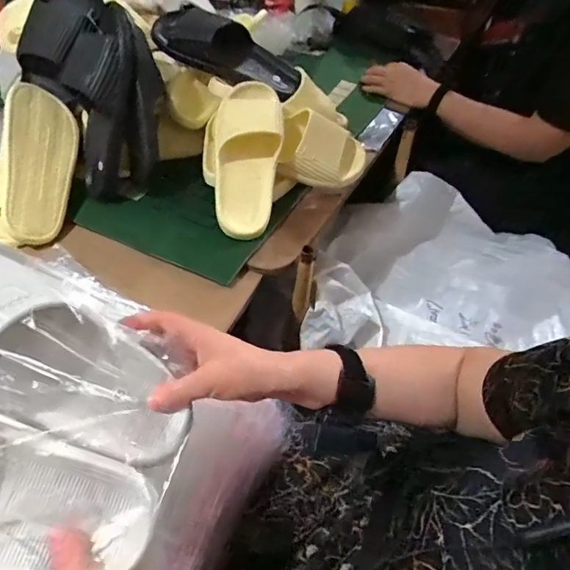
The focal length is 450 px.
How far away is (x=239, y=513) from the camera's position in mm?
515

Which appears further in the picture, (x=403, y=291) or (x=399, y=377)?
(x=403, y=291)

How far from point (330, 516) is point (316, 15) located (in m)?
1.244

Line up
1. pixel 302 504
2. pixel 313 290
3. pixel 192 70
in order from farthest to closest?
pixel 192 70, pixel 313 290, pixel 302 504

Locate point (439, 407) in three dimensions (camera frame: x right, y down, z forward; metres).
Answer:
(0.157, 0.124, 0.457)

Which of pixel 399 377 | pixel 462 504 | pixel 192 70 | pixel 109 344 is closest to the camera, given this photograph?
pixel 462 504

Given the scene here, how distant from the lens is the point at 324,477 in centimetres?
53.3

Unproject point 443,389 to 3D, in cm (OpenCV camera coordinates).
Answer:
(16.2, 10.7, 46.0)

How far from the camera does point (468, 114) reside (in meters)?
0.958

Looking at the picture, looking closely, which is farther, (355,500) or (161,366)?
(355,500)

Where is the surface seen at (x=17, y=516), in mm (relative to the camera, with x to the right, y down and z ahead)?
(-191, 165, 322)

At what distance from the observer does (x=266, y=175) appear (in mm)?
706

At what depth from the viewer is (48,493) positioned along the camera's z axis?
333 mm

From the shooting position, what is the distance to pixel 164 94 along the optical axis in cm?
76.2

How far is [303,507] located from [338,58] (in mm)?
1182

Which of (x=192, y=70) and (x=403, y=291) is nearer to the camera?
(x=192, y=70)

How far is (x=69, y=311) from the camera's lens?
0.368 meters

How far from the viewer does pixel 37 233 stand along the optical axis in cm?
69.7

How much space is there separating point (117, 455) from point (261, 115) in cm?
54.7

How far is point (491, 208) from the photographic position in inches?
41.81

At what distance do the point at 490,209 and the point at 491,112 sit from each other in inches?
8.84

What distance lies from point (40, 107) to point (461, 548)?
2.710 feet

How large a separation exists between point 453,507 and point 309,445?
11.28 inches
